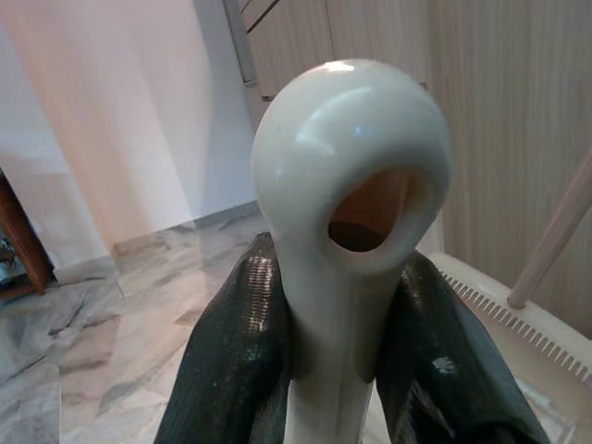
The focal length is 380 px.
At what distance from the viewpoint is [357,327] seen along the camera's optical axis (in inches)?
2.60

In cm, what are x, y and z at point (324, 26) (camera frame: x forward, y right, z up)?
(96.4, 6.3, 49.5)

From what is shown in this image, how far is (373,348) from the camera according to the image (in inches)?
2.84

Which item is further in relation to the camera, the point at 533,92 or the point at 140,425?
the point at 140,425

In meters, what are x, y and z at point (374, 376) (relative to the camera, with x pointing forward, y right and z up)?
(0.081, 0.016, -0.034)

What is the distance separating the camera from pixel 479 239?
0.766 m

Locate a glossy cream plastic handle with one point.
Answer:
(351, 175)

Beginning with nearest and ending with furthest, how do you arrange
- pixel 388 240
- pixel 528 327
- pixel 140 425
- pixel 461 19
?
pixel 388 240 < pixel 528 327 < pixel 461 19 < pixel 140 425

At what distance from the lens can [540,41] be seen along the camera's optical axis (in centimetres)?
66.0

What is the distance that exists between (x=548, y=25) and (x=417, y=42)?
0.228 metres

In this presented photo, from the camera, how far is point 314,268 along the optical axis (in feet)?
0.197

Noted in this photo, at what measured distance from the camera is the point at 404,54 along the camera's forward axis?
0.689 meters

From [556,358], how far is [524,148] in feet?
1.710

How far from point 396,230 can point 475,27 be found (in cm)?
70.0

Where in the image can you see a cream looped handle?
(347, 230)

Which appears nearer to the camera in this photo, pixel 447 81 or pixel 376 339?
pixel 376 339

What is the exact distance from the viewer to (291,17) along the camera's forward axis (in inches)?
46.22

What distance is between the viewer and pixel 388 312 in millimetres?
71

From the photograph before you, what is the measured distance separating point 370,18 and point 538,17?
293mm
